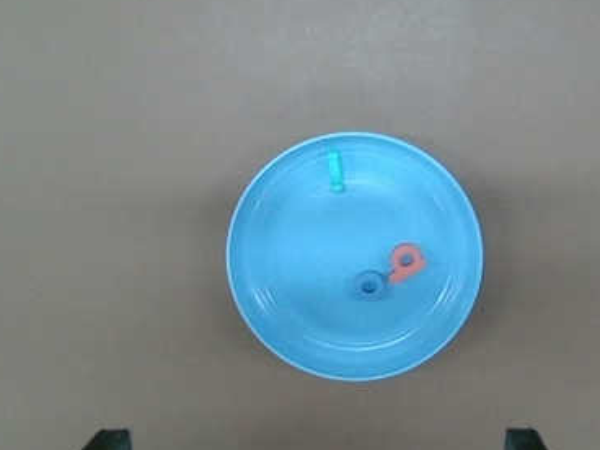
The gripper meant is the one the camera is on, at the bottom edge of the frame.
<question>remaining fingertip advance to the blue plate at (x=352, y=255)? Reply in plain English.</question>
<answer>I'd say 34.4 cm.</answer>
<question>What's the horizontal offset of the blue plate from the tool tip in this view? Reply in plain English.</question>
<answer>About 0.4 cm right, I think.</answer>
